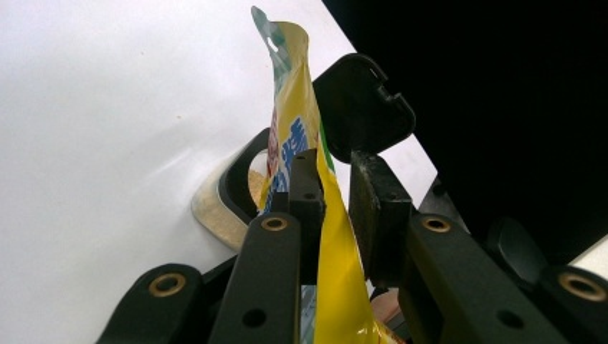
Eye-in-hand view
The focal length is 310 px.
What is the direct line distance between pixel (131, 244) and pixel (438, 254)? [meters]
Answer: Just about 0.234m.
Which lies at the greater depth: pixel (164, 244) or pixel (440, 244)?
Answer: Pixel (164, 244) is further.
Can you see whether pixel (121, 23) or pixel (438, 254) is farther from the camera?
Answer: Pixel (121, 23), it's more distant.
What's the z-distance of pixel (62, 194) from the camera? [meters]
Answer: Maybe 0.216m.
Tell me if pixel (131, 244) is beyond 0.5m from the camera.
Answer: No.
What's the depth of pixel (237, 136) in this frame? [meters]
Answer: I'd estimate 0.311m.
